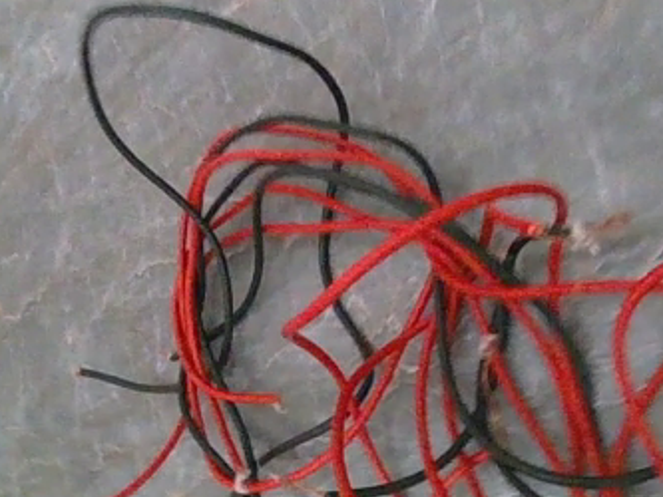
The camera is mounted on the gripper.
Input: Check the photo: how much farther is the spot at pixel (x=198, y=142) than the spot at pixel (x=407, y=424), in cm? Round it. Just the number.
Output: 8
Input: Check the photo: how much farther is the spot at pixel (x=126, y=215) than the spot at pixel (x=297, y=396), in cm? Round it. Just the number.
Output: 8
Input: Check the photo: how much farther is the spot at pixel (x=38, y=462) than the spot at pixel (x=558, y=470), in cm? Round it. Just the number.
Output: 18
